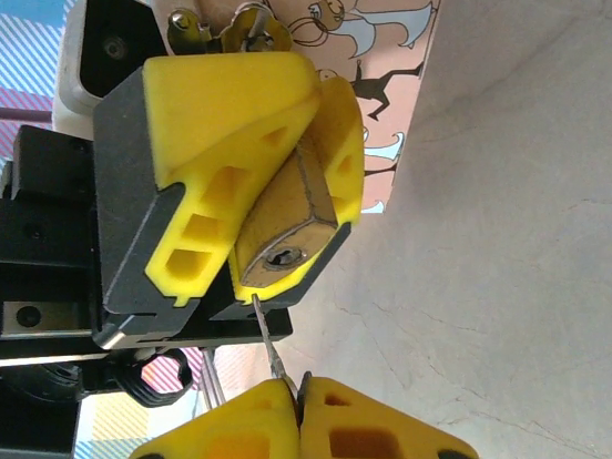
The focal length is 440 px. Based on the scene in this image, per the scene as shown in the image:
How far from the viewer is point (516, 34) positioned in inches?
7.45

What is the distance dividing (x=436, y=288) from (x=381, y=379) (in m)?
0.069

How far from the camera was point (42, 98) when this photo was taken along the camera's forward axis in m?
0.567

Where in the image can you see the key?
[272,353]

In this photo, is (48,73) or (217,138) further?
(48,73)

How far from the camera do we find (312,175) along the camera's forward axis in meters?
0.094

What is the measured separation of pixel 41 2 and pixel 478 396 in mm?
654

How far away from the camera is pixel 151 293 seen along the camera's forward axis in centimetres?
10.3

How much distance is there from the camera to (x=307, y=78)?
0.091m

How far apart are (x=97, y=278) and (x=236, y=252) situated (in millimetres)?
47

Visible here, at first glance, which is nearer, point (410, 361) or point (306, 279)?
point (306, 279)

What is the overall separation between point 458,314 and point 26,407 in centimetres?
20.4

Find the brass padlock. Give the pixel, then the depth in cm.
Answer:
(288, 220), 9.2 cm

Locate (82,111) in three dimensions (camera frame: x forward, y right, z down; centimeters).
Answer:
(15.3, -8.0, -4.2)

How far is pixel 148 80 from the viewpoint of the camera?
0.093 metres

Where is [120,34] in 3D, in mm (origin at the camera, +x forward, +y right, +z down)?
(158, -68, -71)

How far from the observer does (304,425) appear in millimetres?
70

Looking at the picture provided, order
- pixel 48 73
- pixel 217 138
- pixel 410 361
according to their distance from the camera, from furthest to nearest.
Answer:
1. pixel 48 73
2. pixel 410 361
3. pixel 217 138

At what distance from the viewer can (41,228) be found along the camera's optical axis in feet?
0.390
